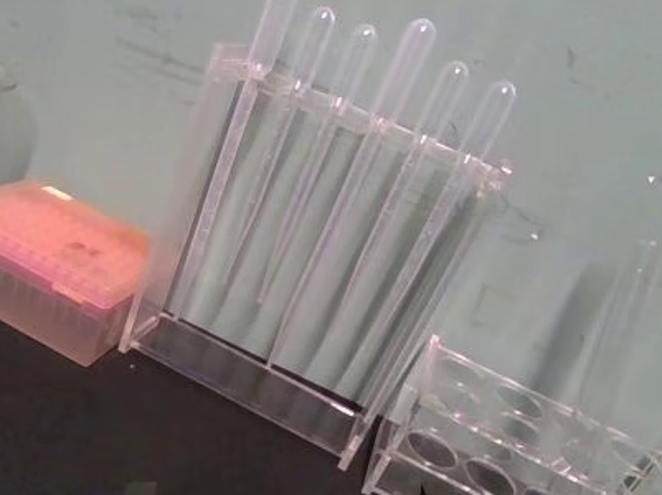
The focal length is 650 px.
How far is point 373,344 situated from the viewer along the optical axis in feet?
1.371

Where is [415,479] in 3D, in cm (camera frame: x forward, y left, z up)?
(36.0, -4.7, -12.9)

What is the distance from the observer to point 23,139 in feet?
1.412

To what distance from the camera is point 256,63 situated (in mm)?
357

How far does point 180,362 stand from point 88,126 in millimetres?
167

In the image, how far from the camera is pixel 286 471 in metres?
0.347

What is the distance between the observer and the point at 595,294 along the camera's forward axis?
1.270 feet

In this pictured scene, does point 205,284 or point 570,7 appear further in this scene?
point 205,284

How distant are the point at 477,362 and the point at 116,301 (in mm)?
223

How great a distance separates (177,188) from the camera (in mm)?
384

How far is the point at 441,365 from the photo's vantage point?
399mm

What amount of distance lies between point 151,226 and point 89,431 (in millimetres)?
160

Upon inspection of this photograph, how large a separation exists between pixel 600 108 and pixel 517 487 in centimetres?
21.2

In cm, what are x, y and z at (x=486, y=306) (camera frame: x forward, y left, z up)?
(40.1, -9.2, -3.6)

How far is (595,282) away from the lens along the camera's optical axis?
0.385m

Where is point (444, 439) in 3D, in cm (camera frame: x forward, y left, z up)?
(38.0, -6.6, -11.2)

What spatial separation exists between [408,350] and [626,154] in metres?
0.160

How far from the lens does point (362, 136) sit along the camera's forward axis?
1.247 ft

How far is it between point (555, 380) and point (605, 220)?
0.102 m
